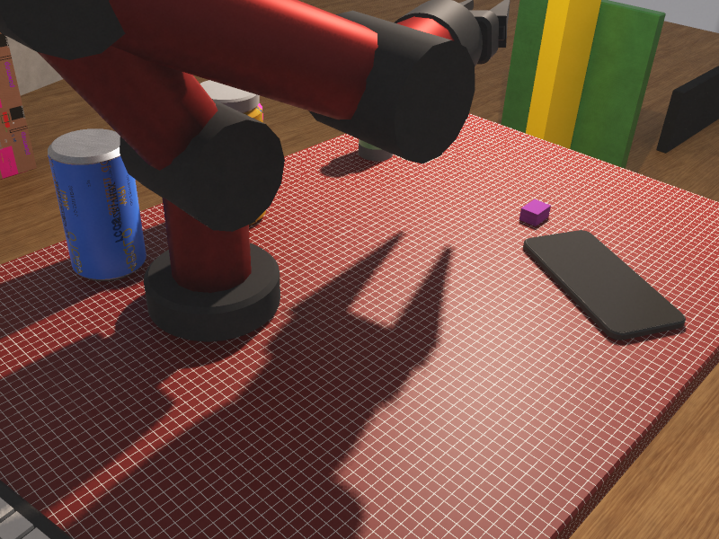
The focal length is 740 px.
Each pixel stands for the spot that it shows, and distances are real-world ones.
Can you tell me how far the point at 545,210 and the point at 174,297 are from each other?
15.79 inches

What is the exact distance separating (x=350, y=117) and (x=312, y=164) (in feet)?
1.210

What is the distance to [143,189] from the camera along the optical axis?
268.7 centimetres

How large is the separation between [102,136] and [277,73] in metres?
0.232

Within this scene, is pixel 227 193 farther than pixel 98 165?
No

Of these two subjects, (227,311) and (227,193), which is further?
(227,311)

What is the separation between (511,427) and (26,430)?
34.1 centimetres

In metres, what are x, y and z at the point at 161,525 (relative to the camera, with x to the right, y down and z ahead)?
(-0.121, 0.157, 0.450)

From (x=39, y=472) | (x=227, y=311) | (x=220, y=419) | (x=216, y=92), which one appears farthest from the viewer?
(x=216, y=92)

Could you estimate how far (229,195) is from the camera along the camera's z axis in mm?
537

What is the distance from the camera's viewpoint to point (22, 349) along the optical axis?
58.0 cm

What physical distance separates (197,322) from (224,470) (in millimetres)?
136

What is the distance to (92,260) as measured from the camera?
645 mm

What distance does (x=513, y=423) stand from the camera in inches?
20.98

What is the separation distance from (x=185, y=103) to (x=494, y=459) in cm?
32.0

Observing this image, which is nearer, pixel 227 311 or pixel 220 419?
pixel 220 419

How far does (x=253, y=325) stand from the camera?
602 mm

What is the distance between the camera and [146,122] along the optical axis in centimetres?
48.5

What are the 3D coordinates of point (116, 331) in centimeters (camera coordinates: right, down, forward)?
(-20.0, 5.1, 60.4)

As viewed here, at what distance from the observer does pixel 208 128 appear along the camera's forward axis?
51.1 cm

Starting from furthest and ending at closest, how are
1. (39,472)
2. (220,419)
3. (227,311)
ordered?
1. (227,311)
2. (220,419)
3. (39,472)

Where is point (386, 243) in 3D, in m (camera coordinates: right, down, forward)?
(0.026, -0.026, 0.733)

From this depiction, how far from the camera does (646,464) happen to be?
1.675 metres
